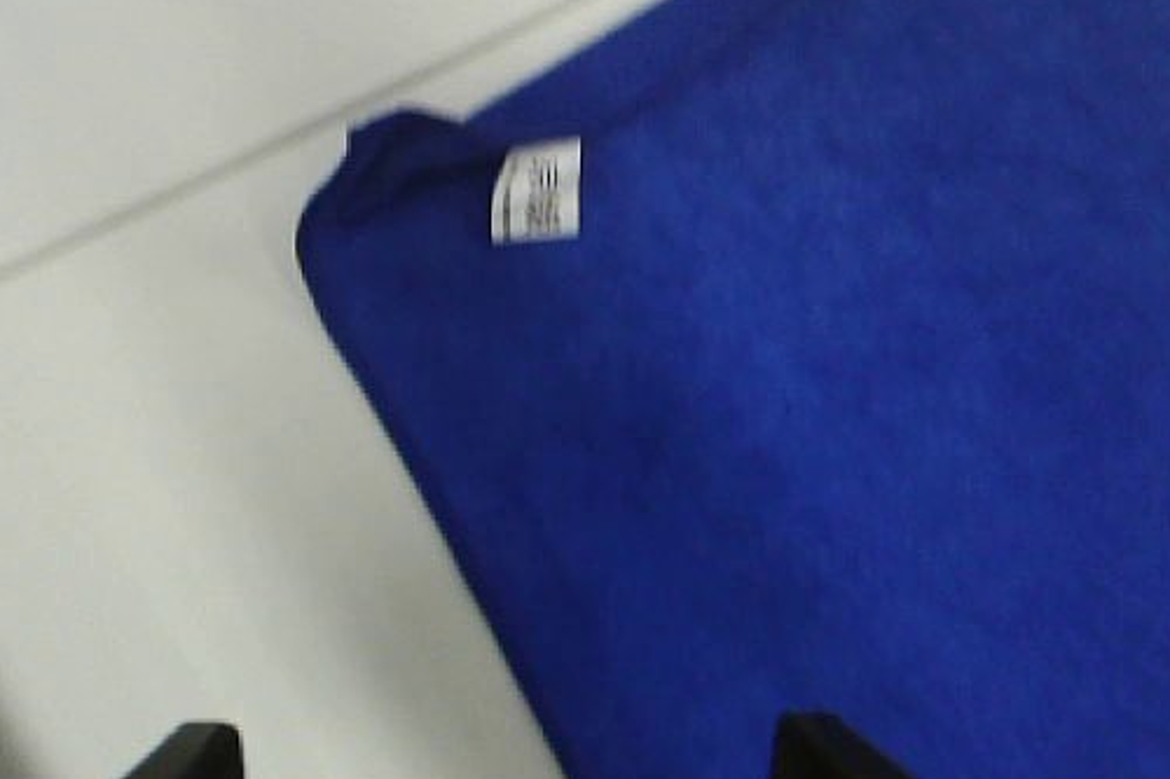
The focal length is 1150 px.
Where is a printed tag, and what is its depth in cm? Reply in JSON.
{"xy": [534, 209], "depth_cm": 33.8}
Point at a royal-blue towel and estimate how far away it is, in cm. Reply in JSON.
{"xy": [862, 426], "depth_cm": 33.0}
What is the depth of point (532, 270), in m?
0.337
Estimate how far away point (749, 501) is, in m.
0.327
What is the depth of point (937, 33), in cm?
34.6
